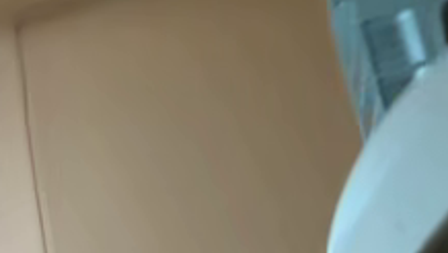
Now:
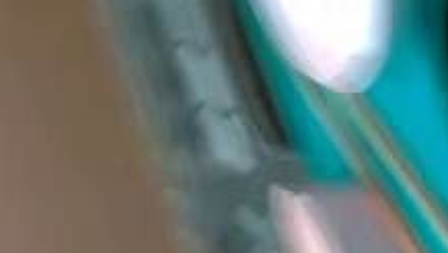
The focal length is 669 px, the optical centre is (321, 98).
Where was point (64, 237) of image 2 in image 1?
[289, 231]
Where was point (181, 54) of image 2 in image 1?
[415, 70]
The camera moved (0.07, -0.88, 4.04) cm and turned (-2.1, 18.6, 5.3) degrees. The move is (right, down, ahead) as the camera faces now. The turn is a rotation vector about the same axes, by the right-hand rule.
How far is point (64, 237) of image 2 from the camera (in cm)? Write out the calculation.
In image 1: (289, 231)
Lens distortion: small
With the camera's turn undone = (289, 231) rotated by (2.1, -18.6, -5.3) degrees = (74, 227)
Shift in x = 74 − 64 = 10 px
Pixels from centre = 74 − 321 = -247 px
Depth = (focal length × move right − pixels from centre × move ahead) ÷ shift = (669 × 0.07 − (-247) × 4.04) ÷ 10 = (46.83 − (-997.88)) ÷ 10 = 1044.71 ÷ 10 = 104.5 cm
